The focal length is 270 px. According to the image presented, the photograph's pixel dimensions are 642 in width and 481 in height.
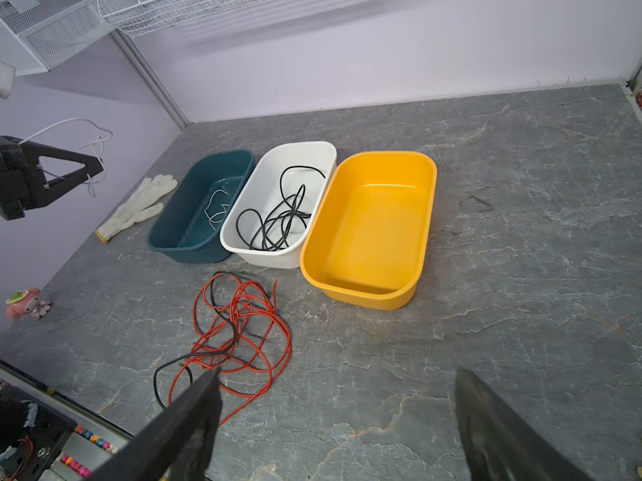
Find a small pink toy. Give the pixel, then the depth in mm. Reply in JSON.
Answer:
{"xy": [27, 304], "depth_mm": 562}

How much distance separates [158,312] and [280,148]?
1.182 feet

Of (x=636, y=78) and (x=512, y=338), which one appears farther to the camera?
(x=636, y=78)

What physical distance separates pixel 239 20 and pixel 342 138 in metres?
0.376

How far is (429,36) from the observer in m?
0.537

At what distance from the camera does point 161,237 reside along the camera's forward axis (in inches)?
21.15

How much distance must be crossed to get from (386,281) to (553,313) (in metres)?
0.195

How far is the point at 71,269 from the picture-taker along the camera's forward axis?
0.655m

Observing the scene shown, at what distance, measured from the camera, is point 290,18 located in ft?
1.990

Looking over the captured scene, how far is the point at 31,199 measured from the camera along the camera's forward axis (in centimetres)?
30.7

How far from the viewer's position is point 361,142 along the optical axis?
0.584 meters

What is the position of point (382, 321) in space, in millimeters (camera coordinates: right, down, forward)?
(83, 100, 358)

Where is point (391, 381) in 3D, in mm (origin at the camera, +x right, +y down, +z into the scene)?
(84, 155, 317)

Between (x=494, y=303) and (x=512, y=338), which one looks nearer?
(x=512, y=338)

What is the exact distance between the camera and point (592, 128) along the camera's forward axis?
41.4cm

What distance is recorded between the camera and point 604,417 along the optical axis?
242 mm

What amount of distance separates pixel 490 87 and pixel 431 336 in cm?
54.3

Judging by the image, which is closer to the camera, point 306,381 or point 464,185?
point 306,381
